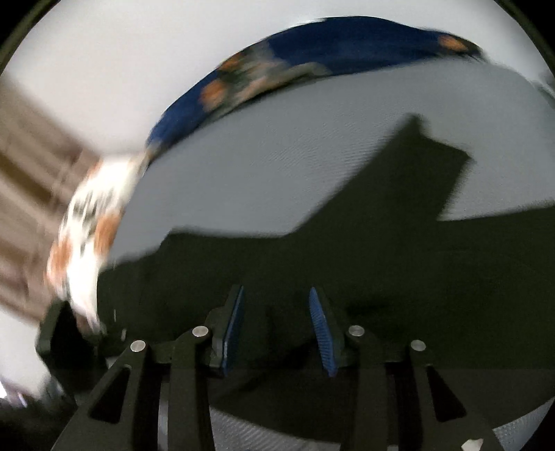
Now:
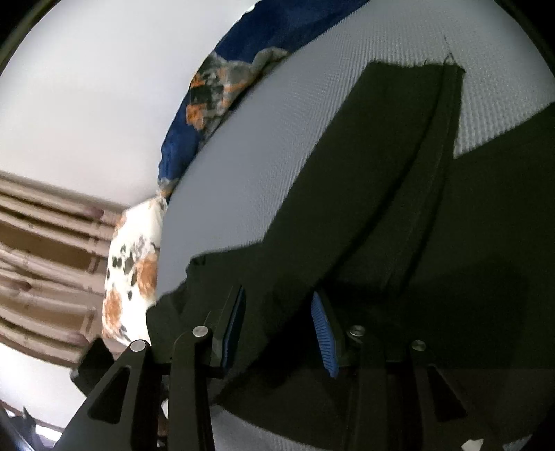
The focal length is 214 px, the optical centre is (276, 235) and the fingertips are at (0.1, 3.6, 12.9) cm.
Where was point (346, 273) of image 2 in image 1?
[349, 277]
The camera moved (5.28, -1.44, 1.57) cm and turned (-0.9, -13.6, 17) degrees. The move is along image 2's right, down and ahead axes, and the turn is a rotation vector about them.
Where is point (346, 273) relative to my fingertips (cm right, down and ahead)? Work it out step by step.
Match in image 1: (349, 277)
Lens distortion: small
Without the rotation = (349, 277) rotated by (0.9, 13.6, -17) degrees = (421, 244)
Disparity in x = 421 - 346 = 75 px
Pixels from centre = 421 - 276 = 145 px
Depth = (focal length × move right - pixels from centre × move ahead) / disparity = (214 × 5.28 - 145 × 1.57) / 75 = (1129.92 - 227.65) / 75 = 902.27 / 75 = 12.0 cm
Right of the camera ≈ 4.1 cm
Down from the camera ≈ 2.3 cm
Offset = (right, down, depth) - fingertips = (4.1, 2.3, 12.0) - (0.1, 3.6, 12.9) = (4.0, -1.3, -0.9) cm
Is that point where the fingertips would close? maybe
